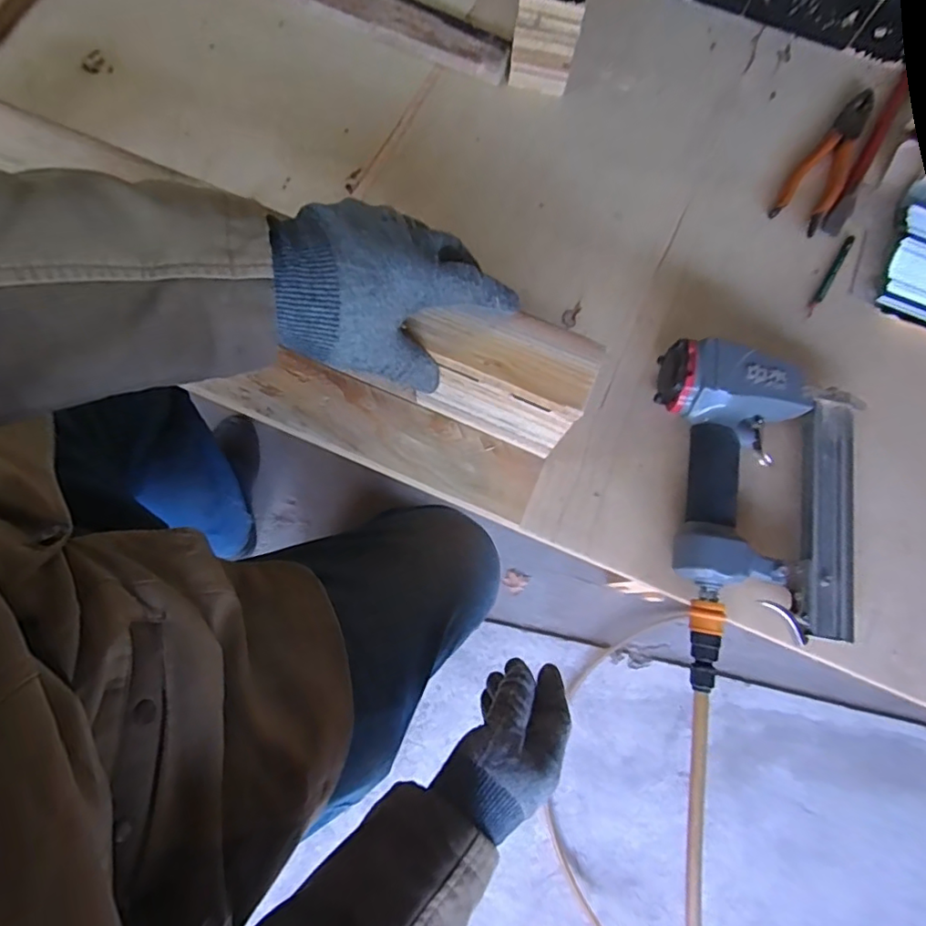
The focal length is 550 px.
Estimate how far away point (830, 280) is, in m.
0.527
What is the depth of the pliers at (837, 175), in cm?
55.9
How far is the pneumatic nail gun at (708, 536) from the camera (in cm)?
43.6
